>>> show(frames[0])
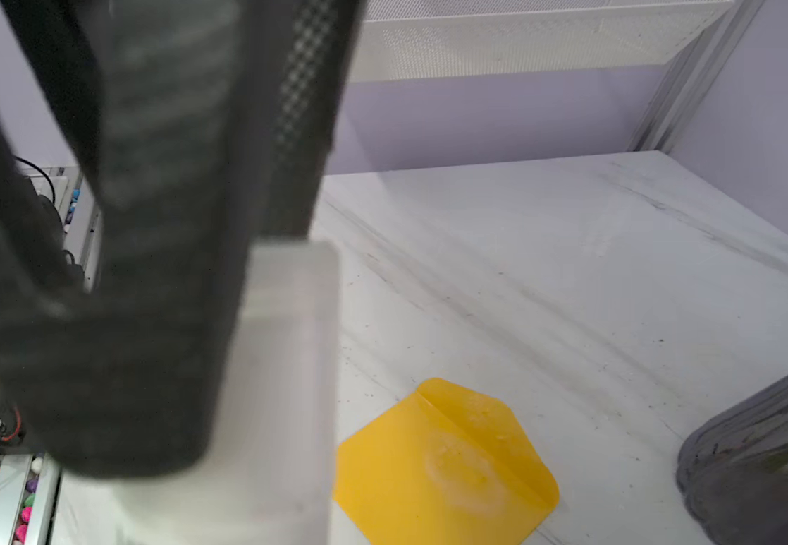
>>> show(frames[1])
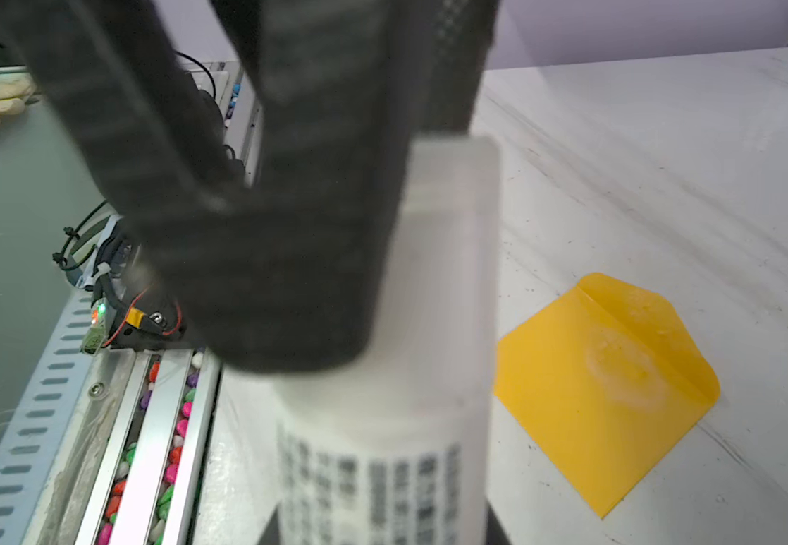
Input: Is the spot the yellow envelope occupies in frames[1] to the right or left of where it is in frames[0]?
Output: right
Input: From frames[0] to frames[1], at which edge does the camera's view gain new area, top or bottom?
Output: bottom
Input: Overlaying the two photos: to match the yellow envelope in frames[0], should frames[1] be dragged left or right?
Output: left
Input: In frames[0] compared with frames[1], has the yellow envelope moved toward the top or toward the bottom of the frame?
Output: toward the bottom
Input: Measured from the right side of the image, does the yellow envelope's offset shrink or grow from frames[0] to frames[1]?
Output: shrink
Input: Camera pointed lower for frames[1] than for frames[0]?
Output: yes
